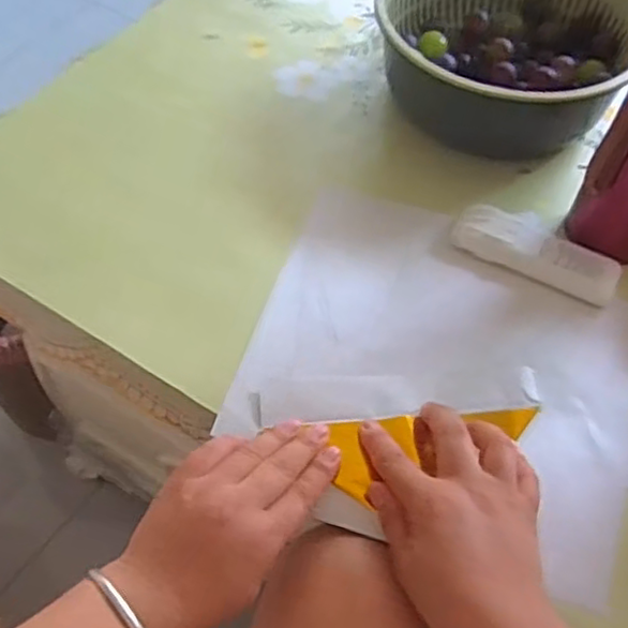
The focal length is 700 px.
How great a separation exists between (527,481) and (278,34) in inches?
19.95

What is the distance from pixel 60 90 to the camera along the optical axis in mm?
645

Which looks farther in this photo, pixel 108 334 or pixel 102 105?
pixel 102 105

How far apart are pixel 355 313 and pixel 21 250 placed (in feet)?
0.873

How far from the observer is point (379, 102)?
668mm

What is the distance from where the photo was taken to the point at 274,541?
0.374 m

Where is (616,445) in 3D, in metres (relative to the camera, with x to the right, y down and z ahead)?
(0.199, 0.087, 0.446)

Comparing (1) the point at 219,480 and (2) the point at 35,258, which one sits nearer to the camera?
(1) the point at 219,480

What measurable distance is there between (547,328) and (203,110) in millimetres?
350

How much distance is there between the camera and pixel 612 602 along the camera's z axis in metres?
0.384

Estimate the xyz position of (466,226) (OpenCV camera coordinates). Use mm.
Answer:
(118, -64, 551)

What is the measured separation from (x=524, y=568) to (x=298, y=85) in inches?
18.95

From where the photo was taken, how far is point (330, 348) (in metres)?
0.489

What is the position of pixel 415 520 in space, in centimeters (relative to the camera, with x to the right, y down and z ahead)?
(5.7, 11.6, 37.6)

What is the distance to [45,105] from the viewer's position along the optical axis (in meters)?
0.634

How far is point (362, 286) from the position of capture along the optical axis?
0.523 m

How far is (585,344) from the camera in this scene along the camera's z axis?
0.492 meters

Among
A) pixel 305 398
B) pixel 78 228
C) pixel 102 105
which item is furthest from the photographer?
pixel 102 105

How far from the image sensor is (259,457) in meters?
0.409

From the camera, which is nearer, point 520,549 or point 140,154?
point 520,549

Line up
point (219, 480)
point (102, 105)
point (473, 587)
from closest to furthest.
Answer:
point (473, 587) < point (219, 480) < point (102, 105)

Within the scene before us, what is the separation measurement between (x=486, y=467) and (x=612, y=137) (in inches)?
9.54

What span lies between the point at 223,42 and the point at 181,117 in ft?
0.394
